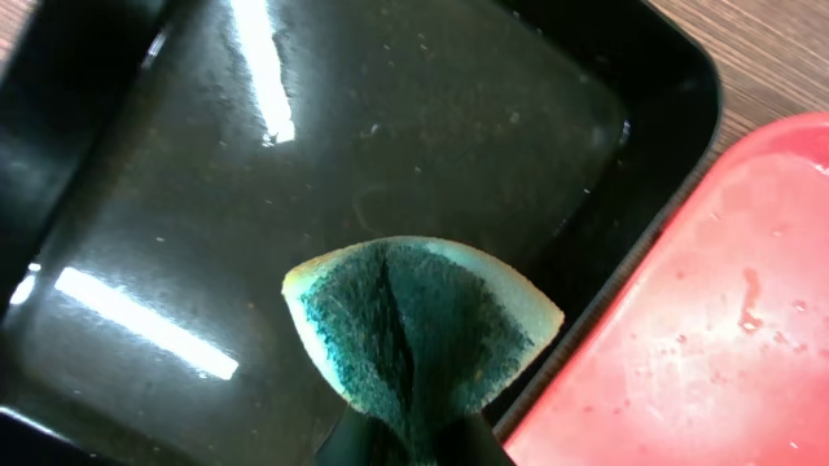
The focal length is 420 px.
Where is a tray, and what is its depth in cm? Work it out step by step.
Location: (490, 124)
Endpoints: (27, 232), (656, 232)
Size in the image = 656 − 27 = 629 px
Actual size ≈ 22.6 cm
Depth = focal length × actual size / size in the image = 420 × 22.6 / 629 = 15.1 cm
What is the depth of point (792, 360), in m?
0.19
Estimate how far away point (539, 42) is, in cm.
16.0
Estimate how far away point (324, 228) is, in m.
0.17
